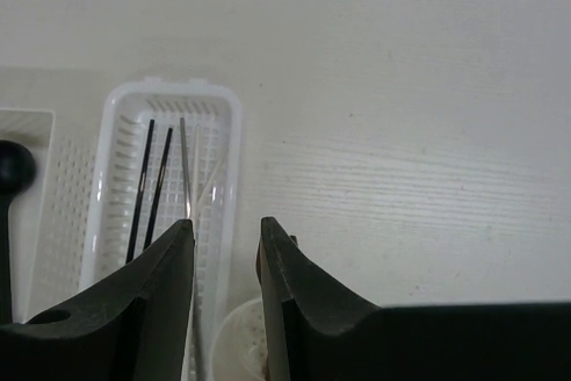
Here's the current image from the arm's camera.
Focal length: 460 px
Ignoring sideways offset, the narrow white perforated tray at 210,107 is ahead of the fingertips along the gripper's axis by 0.186 m.
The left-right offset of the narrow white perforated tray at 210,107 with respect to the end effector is 0.019 m to the left.
